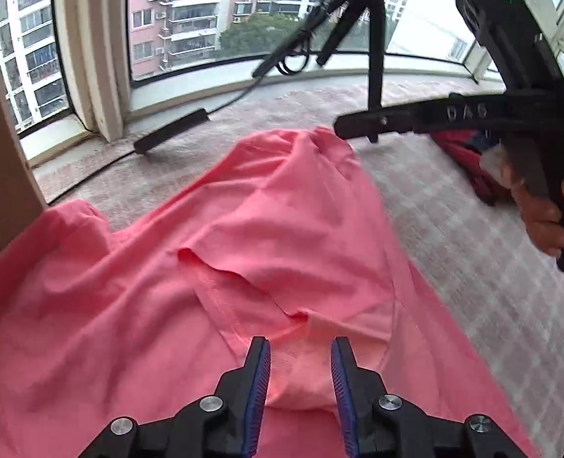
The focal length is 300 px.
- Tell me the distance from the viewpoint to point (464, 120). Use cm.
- Roughly 11.6 centimetres.
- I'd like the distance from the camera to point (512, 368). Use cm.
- Around 16.5 centimetres.
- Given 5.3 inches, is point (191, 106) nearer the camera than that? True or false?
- false
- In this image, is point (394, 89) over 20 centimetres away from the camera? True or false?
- true
